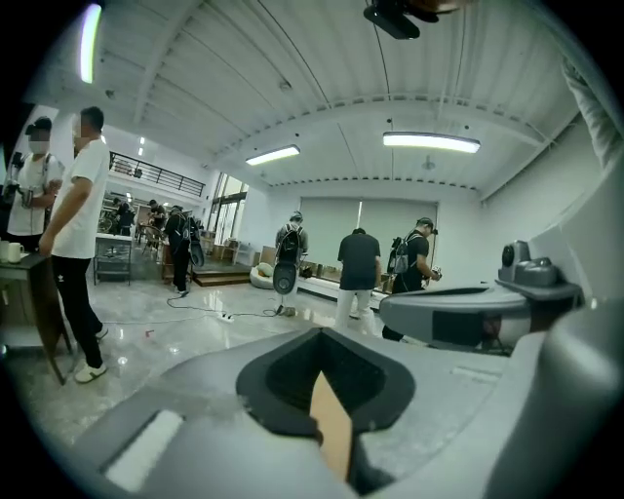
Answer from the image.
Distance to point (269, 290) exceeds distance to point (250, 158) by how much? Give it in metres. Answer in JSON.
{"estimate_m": 1.0}
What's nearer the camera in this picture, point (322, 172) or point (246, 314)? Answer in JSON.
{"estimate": "point (246, 314)"}
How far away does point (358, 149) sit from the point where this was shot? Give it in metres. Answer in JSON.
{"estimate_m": 2.1}
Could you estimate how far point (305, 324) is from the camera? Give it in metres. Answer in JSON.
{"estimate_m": 2.0}
